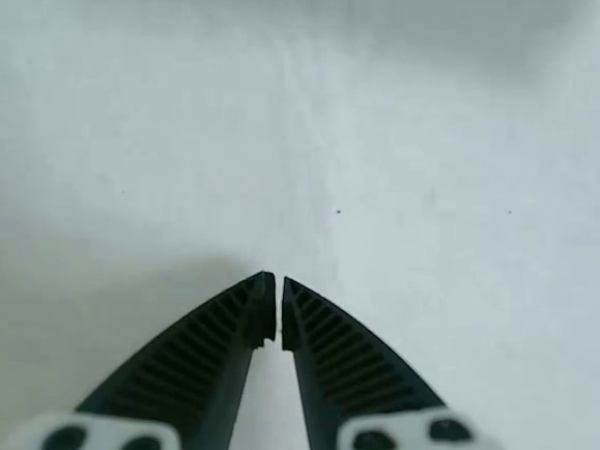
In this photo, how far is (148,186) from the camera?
0.425ft

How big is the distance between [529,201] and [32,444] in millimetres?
142

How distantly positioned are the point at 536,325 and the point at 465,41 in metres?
0.091

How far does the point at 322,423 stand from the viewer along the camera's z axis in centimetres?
8.7

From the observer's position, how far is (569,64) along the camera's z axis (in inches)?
5.98

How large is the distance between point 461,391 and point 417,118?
0.273 ft

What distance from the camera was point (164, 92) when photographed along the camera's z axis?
0.132 metres

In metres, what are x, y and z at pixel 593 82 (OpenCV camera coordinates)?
(0.096, -0.047, 0.153)

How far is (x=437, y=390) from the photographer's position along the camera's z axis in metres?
0.140

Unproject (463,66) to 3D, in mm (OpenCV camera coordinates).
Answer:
(51, -49, 146)

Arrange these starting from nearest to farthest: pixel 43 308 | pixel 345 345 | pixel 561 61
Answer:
pixel 345 345, pixel 43 308, pixel 561 61

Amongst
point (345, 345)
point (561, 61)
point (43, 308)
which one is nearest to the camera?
point (345, 345)

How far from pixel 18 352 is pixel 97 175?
50mm

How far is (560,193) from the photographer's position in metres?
0.149

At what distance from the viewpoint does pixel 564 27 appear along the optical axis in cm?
15.2

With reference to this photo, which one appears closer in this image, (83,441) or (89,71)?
(83,441)

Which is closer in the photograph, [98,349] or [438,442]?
[438,442]

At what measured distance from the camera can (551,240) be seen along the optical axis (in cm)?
14.8

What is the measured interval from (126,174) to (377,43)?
84 mm

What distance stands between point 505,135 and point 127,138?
113 millimetres

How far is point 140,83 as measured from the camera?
13.1 centimetres

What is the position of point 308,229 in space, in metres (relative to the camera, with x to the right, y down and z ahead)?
(0.002, 0.001, 0.136)

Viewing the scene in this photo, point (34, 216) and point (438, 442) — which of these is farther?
point (34, 216)
